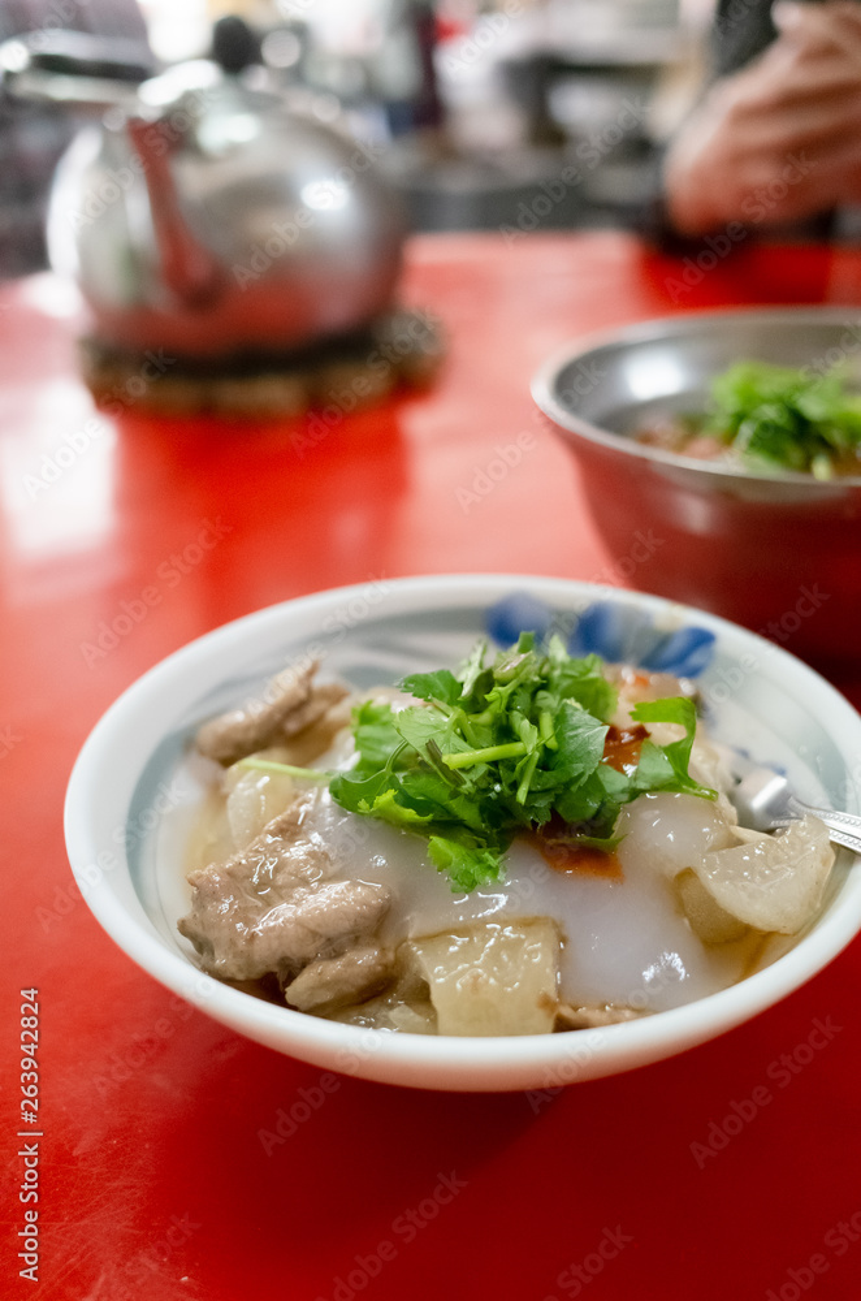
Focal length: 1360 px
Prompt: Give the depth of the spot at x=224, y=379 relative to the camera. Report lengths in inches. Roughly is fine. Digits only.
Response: 23

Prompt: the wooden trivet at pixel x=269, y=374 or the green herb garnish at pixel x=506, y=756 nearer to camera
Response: green herb garnish

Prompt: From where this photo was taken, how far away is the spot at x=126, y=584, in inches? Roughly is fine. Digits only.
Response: 17

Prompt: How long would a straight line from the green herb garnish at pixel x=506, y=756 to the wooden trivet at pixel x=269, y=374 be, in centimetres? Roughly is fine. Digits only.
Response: 36

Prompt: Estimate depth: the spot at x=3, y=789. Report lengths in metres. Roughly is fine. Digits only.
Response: 0.34

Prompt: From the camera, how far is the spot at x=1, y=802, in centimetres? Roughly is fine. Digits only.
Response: 34

